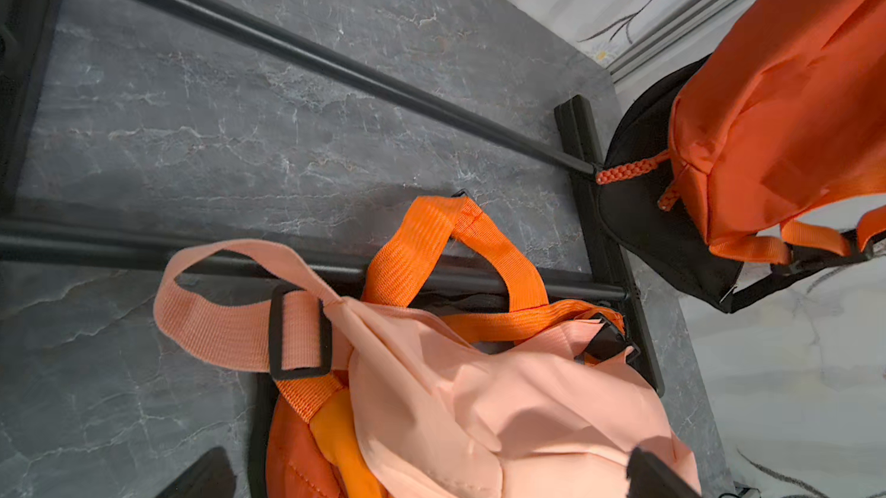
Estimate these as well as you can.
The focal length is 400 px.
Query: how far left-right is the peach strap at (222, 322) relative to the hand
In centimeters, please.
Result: Roughly 10.2 cm left.
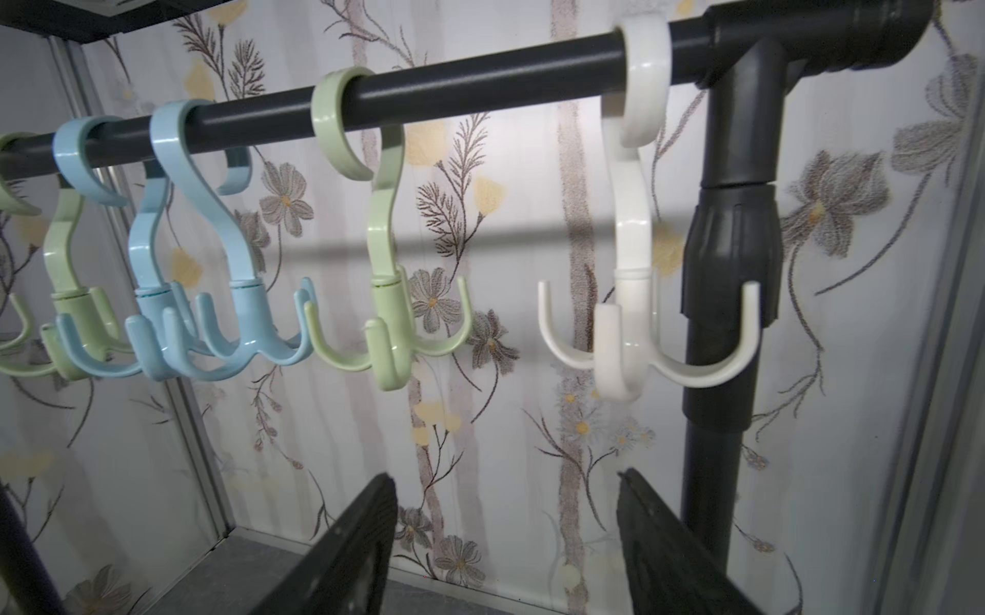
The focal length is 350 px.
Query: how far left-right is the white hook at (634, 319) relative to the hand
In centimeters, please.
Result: Roughly 5.3 cm right.
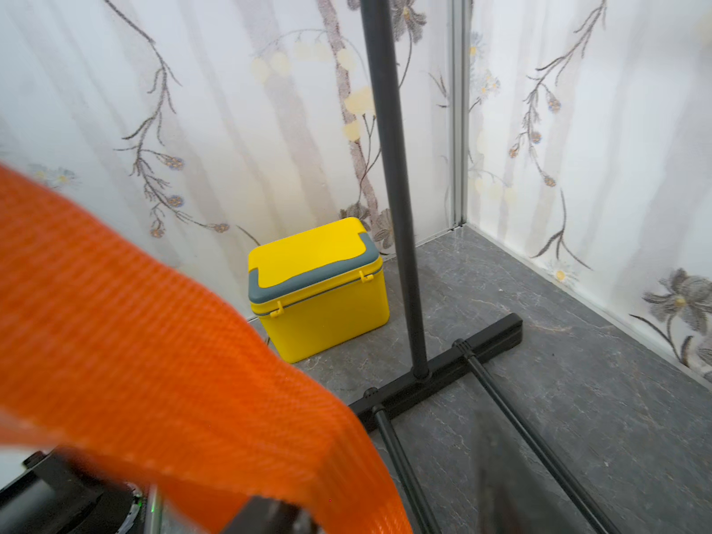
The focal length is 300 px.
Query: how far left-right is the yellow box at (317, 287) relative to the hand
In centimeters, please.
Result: Roughly 12.5 cm left.
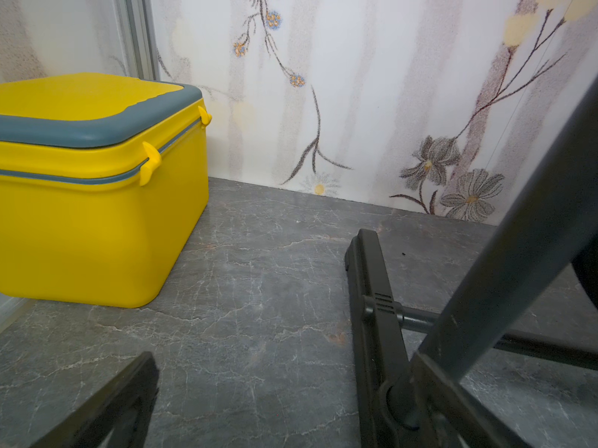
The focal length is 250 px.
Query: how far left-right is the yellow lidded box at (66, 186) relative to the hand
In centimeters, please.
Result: Roughly 13.7 cm left.
